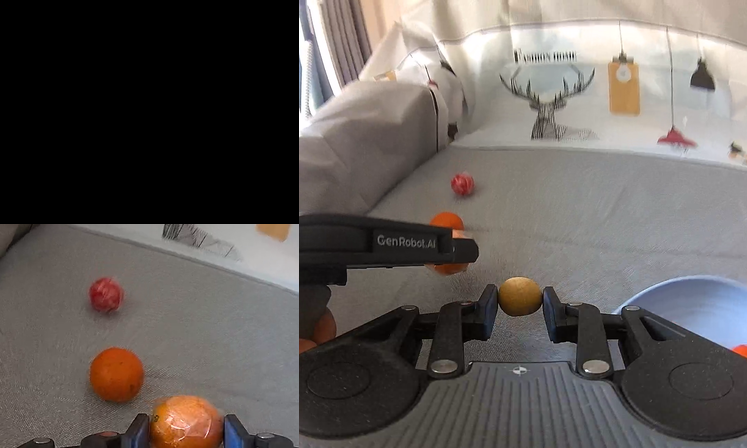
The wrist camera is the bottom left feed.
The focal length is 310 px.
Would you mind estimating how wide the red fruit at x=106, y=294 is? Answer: roughly 1.3 in
